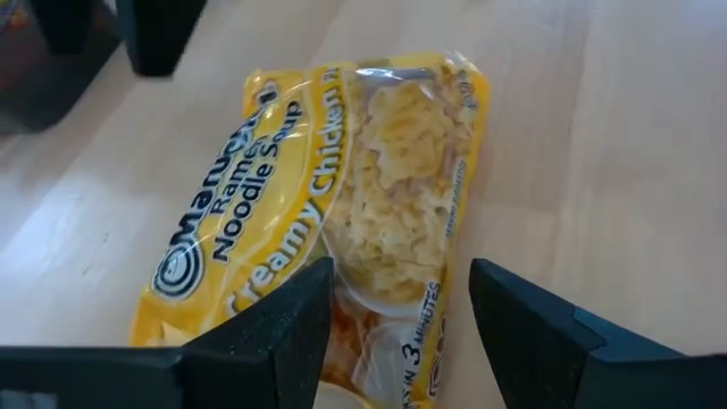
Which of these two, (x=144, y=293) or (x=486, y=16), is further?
(x=486, y=16)

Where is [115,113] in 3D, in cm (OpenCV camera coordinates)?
(-16.0, -6.1, 23.2)

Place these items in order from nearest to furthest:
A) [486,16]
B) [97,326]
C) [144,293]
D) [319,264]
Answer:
[319,264], [144,293], [97,326], [486,16]

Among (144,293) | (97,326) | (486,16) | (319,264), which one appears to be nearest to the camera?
(319,264)

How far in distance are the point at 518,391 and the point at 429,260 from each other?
0.129 ft

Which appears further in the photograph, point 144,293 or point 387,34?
point 387,34

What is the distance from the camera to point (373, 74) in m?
0.133

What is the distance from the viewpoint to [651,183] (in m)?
0.122

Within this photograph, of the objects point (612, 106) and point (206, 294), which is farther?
point (612, 106)

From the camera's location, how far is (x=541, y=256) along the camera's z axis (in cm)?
12.1

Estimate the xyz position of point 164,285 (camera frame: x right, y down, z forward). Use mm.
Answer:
(-69, 26, 124)

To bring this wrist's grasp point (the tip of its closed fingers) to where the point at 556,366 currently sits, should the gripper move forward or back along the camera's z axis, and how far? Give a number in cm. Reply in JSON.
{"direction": "back", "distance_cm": 4.4}

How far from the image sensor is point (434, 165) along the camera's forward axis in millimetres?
116

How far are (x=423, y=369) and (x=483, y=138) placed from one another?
92 mm

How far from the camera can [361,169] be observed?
0.389 feet

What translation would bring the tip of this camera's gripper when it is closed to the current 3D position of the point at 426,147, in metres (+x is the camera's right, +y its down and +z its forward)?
(0.009, -0.039, 0.009)

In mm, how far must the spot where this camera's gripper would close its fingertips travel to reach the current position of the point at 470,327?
31

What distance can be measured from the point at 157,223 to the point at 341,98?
0.113m

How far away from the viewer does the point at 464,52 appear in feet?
0.565

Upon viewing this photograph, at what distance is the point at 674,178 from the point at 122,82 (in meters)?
0.307

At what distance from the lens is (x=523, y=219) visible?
0.421 ft

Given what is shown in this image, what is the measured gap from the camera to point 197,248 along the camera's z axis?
125mm

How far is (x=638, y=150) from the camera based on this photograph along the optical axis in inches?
5.04

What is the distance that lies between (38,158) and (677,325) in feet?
1.090

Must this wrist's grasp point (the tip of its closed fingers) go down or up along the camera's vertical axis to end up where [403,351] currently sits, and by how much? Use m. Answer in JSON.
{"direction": "down", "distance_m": 0.020}

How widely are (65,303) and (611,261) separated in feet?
0.742

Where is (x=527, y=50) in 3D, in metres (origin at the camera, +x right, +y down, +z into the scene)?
(0.071, -0.070, 0.162)
